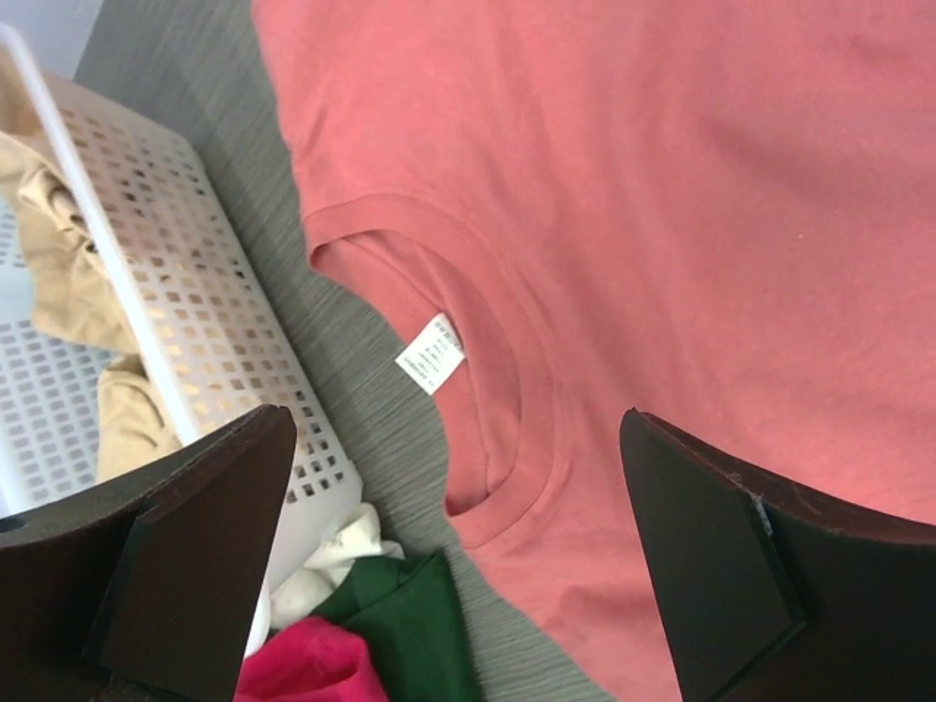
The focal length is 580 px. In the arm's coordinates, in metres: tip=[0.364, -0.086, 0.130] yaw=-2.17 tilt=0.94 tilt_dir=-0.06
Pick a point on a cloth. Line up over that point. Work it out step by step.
Cloth: pixel (313, 661)
Going straight down, the gripper lands at: (613, 372)
Offset right in the image ~ -0.134 m
Offset up in the image ~ -0.156 m
Image right, in the arm's axes = (cos(yaw), sin(yaw)) = (cos(-2.17), sin(-2.17)) = (-0.564, -0.826)
Image up, in the arm's axes = (-sin(yaw), cos(yaw)) = (0.826, -0.564)
Move = offset right * image right + offset up * image up = -0.134 * (-0.564, -0.826) + (-0.156) * (0.826, -0.564) = (-0.053, 0.199) m
Goal = tip + move = (0.364, -0.086) + (-0.053, 0.199) = (0.311, 0.113) m
Distance to move = sqrt((-0.053)**2 + 0.199**2) = 0.206 m
Already lined up (within 0.02 m)? 0.206 >= 0.02, so no
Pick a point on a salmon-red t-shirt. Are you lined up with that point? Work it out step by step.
Salmon-red t-shirt: pixel (661, 205)
Going straight down, the gripper lands at: (613, 372)
Offset right in the image ~ 0.018 m
Offset up in the image ~ 0.067 m
Image right, in the arm's axes = (cos(yaw), sin(yaw)) = (cos(-2.17), sin(-2.17)) = (-0.564, -0.826)
Image up, in the arm's axes = (-sin(yaw), cos(yaw)) = (0.826, -0.564)
Move = offset right * image right + offset up * image up = 0.018 * (-0.564, -0.826) + 0.067 * (0.826, -0.564) = (0.045, -0.053) m
Goal = tip + move = (0.364, -0.086) + (0.045, -0.053) = (0.409, -0.139) m
Distance to move = sqrt(0.045**2 + (-0.053)**2) = 0.070 m
Lined up (within 0.02 m)? 0.070 >= 0.02, so no
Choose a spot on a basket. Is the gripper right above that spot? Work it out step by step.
Basket: pixel (220, 357)
Going straight down, the gripper lands at: (613, 372)
Offset right in the image ~ -0.181 m
Offset up in the image ~ 0.000 m
Image right, in the arm's axes = (cos(yaw), sin(yaw)) = (cos(-2.17), sin(-2.17)) = (-0.564, -0.826)
Image up, in the arm's axes = (-sin(yaw), cos(yaw)) = (0.826, -0.564)
Move = offset right * image right + offset up * image up = -0.181 * (-0.564, -0.826) + 0.000 * (0.826, -0.564) = (0.102, 0.150) m
Goal = tip + move = (0.364, -0.086) + (0.102, 0.150) = (0.466, 0.064) m
Distance to move = sqrt(0.102**2 + 0.150**2) = 0.181 m
Lined up (within 0.02 m)? 0.181 >= 0.02, so no
